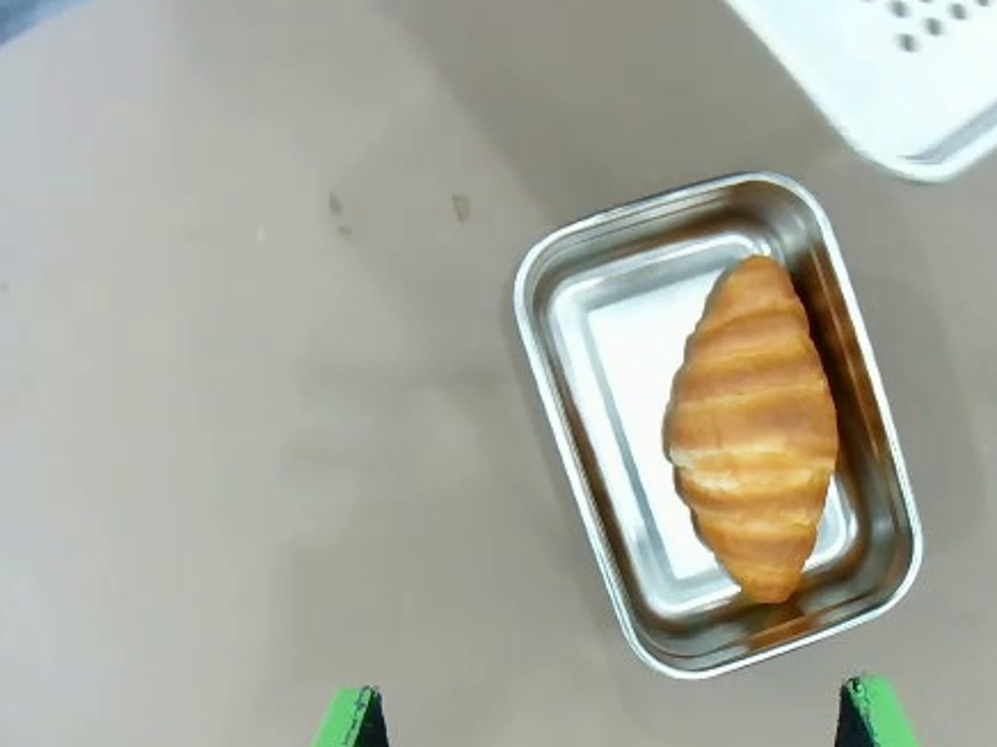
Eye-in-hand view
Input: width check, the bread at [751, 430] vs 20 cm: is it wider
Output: Nope.
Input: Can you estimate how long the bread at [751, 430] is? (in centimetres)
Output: 12.9 cm.
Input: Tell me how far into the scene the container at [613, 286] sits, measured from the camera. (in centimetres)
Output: 35.6 cm.
